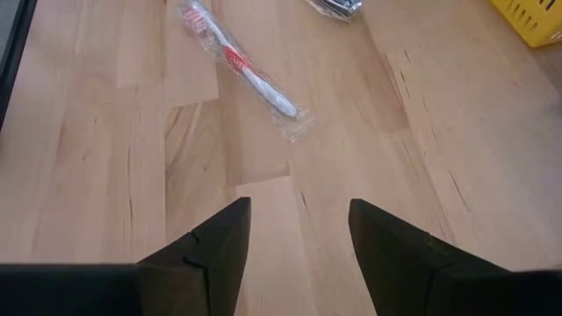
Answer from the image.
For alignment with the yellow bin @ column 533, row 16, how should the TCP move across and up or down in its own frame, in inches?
Move 7.0 in right and 3.2 in up.
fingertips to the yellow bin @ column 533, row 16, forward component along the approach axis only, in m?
Approx. 0.138 m.
